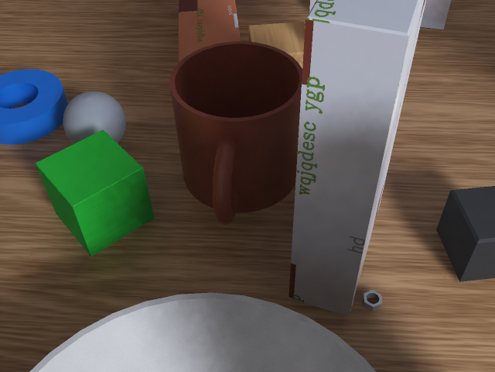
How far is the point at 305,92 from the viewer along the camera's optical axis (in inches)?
8.14

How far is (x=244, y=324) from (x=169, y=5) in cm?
38.3

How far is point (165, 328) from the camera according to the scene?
0.256 m

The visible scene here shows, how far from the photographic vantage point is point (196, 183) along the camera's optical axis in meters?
0.352

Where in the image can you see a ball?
[93, 116]

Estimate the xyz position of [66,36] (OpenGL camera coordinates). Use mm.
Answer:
(-166, 137, -508)

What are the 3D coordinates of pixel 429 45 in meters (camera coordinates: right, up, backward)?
(0.160, 0.123, -0.485)

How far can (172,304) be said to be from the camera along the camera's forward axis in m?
0.252

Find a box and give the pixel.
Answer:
(346,139)

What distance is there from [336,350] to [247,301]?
4.5 centimetres

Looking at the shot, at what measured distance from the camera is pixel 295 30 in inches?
16.70

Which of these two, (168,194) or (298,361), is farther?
(168,194)

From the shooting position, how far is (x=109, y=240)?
0.336 metres

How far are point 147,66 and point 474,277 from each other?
12.13 inches

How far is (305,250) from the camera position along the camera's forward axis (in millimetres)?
274

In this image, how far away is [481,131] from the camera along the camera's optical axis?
40.5cm

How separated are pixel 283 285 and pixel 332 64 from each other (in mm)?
158

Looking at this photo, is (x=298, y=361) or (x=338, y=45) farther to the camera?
(x=298, y=361)

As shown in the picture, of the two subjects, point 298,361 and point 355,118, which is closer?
point 355,118
